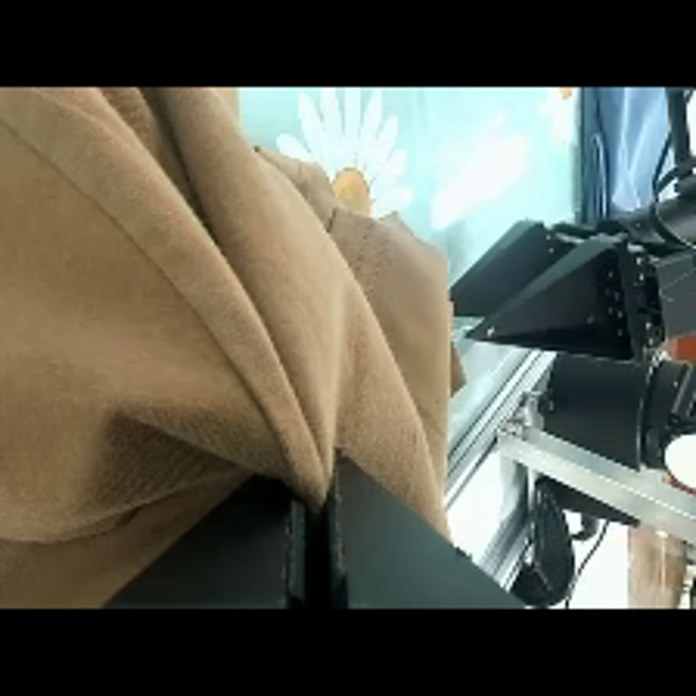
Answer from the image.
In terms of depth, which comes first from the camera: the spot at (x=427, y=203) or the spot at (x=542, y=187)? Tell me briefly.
The nearer one is the spot at (x=427, y=203).
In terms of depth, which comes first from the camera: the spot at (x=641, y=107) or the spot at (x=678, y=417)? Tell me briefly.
The nearer one is the spot at (x=678, y=417).
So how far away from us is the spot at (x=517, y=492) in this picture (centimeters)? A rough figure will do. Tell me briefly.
I'd say 58 cm.
